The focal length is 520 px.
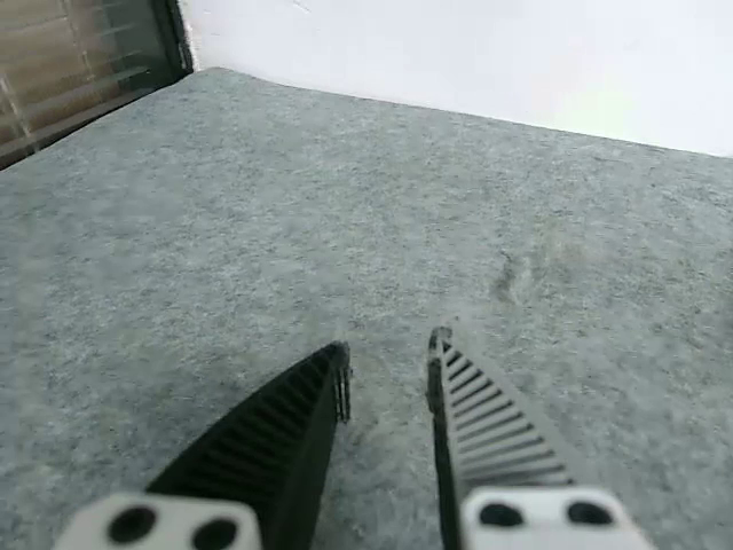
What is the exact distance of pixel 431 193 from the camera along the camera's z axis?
364 mm

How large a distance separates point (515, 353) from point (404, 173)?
0.588 feet

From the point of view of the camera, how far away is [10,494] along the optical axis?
0.672 feet

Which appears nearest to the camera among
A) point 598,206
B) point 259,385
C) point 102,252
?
point 259,385

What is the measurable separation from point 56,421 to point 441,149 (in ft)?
1.027

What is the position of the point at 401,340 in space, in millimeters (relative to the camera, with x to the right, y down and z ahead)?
(18, 34, 261)

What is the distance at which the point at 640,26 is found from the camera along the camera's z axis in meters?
0.362

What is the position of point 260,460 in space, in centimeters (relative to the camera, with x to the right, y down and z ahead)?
(-1.9, 3.3, 9.2)

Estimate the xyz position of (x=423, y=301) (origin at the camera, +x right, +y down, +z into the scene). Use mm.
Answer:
(31, 15, 282)

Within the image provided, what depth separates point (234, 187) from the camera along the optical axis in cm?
37.4

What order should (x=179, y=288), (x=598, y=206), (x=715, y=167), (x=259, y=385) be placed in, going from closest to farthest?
(x=259, y=385) → (x=179, y=288) → (x=598, y=206) → (x=715, y=167)

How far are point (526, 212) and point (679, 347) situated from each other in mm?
127

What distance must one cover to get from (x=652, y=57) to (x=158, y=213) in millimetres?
364

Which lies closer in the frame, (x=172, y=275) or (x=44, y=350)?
(x=44, y=350)

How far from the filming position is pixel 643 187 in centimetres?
36.3

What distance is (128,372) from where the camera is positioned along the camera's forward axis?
0.818 ft

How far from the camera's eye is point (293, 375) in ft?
0.387

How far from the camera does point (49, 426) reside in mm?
228

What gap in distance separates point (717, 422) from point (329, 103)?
0.386m

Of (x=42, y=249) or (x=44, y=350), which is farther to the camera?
(x=42, y=249)

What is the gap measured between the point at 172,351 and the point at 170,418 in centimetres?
4.0

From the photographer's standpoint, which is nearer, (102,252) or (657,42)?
(102,252)

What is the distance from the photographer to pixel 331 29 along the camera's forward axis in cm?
46.0
